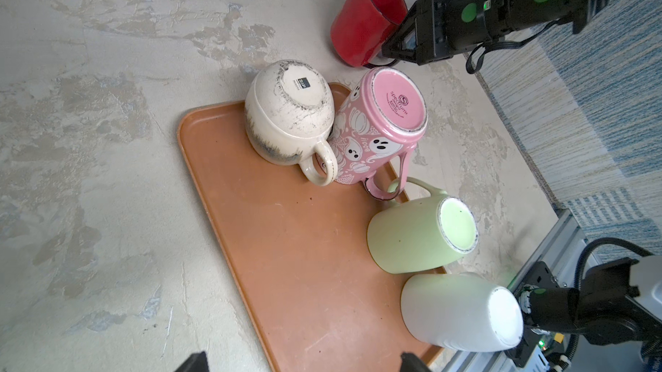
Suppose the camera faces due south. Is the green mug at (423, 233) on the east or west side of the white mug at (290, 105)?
West
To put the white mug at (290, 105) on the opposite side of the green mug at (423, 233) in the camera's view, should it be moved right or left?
Right
